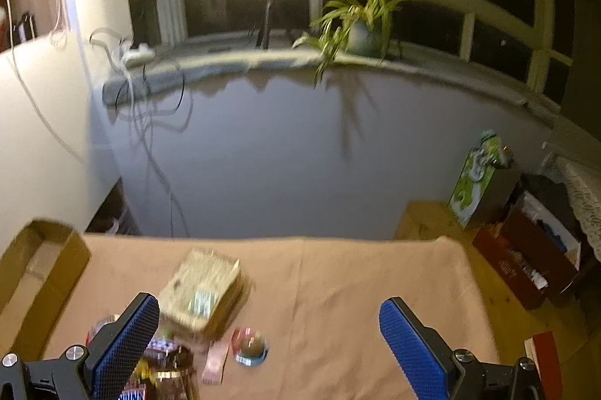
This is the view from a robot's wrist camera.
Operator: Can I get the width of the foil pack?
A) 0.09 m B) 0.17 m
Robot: A
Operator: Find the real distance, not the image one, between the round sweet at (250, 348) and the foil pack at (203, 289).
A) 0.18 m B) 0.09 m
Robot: B
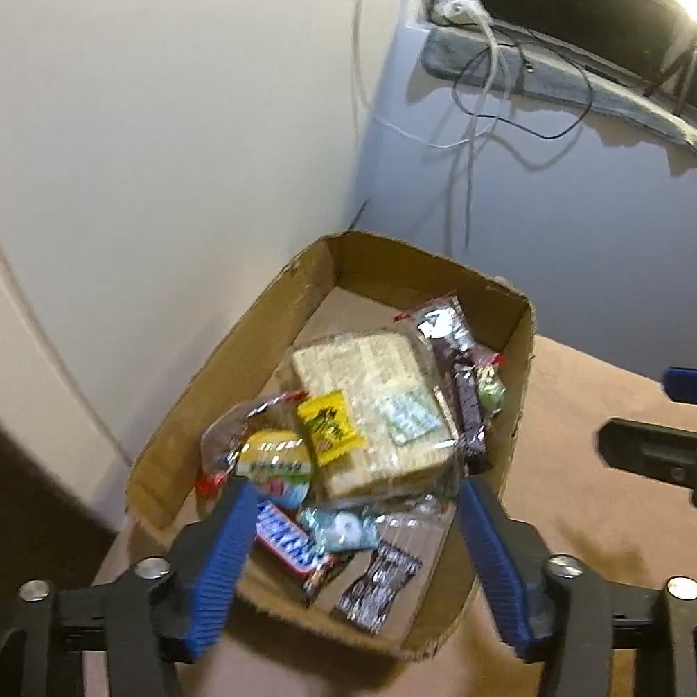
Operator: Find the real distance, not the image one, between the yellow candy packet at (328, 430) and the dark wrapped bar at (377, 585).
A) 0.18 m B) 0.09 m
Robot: B
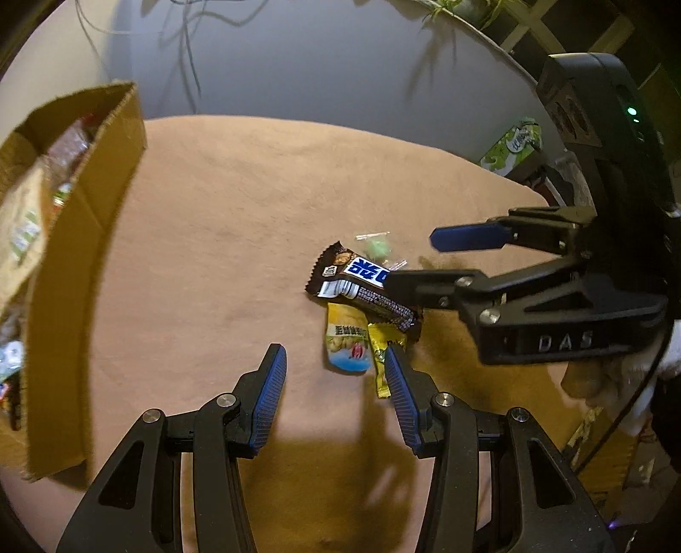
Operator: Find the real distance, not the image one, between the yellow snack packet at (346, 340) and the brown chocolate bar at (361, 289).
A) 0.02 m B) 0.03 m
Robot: B
